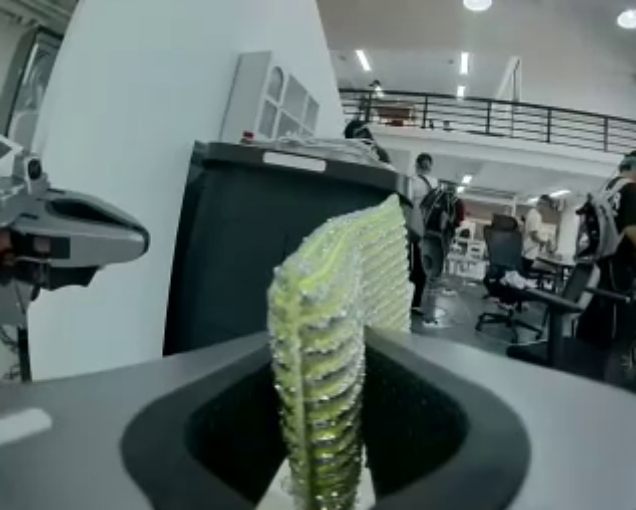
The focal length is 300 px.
Relative to the camera, pixel 420,15 sits at a depth of 405 centimetres.
Depth comparison of pixel 211,181 and pixel 500,101: the farther is pixel 500,101.
The real-world distance between pixel 213,310 and pixel 420,15 is approximately 582 centimetres.
The distance from the camera to pixel 213,310 is 69 centimetres.
Comparing pixel 111,243 and pixel 275,183, the more distant object is pixel 275,183.
Relative to the camera, pixel 540,125 sits at a depth of 405 centimetres.
distance from pixel 211,181 to pixel 111,243 is roughly 46 centimetres
